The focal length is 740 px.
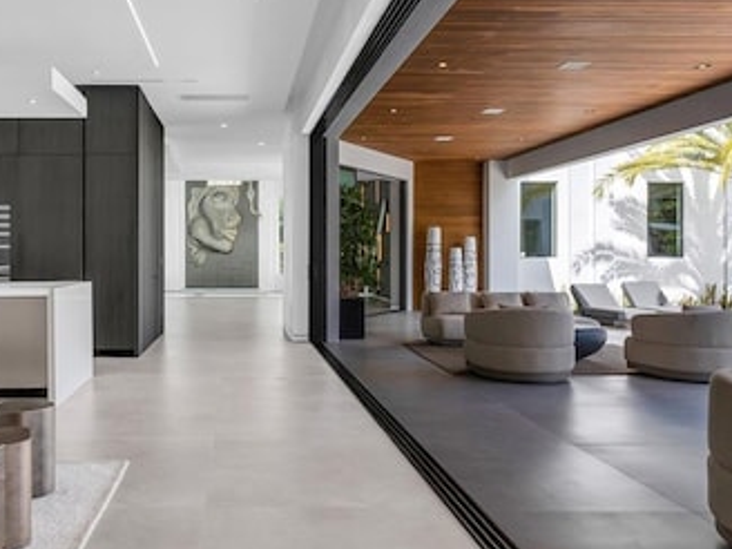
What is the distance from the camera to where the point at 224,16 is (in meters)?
5.74

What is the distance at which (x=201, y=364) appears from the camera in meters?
7.70

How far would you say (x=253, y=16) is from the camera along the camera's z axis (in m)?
5.78

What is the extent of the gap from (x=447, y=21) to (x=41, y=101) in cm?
331

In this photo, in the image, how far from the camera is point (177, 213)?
18.4 meters

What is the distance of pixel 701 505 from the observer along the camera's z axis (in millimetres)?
3941

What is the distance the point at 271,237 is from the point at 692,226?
31.1 ft

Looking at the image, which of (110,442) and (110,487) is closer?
(110,487)

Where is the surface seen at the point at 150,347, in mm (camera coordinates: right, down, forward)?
(-2658, 894, 8830)

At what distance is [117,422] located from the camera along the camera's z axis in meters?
5.08

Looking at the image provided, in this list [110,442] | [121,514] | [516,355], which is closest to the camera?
[121,514]

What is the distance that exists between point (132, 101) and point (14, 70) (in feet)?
9.83

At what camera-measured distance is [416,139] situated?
38.9 feet

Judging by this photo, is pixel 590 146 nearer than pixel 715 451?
No

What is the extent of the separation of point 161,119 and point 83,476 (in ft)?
24.2

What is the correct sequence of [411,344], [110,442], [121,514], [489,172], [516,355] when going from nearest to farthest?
[121,514] → [110,442] → [516,355] → [411,344] → [489,172]

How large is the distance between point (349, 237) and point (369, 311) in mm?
4167

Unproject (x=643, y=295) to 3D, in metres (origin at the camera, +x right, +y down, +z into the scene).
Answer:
(4.64, 0.34, 13.50)

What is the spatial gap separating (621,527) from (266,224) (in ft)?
52.8

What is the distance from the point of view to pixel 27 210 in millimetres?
7868

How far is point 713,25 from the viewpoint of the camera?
239 inches

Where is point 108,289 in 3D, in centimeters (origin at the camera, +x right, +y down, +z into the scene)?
(-292, 17, 802)

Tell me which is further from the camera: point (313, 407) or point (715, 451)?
point (313, 407)
